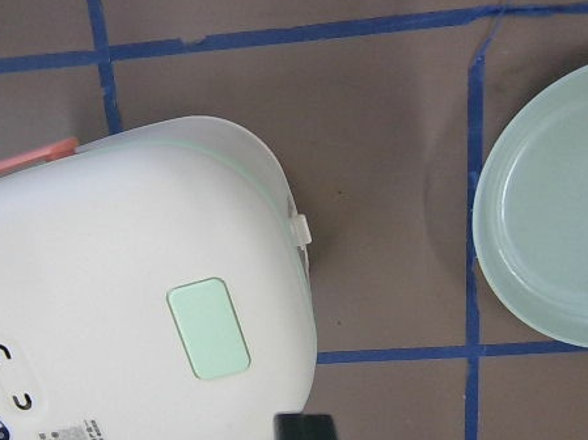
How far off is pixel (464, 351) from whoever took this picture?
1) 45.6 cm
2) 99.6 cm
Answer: 1) 45.6 cm
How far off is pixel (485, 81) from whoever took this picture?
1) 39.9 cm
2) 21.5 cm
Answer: 1) 39.9 cm
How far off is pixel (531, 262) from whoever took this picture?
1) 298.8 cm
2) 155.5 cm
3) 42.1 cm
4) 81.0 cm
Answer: 3) 42.1 cm
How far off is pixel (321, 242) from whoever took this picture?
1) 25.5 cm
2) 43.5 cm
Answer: 2) 43.5 cm
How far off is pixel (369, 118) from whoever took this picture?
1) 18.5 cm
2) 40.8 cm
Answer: 2) 40.8 cm
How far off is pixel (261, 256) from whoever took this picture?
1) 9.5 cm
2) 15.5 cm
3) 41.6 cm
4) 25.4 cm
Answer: 4) 25.4 cm
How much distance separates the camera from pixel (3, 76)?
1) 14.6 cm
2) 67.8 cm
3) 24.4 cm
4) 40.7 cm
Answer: 4) 40.7 cm
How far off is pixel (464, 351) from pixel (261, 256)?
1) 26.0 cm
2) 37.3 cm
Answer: 1) 26.0 cm
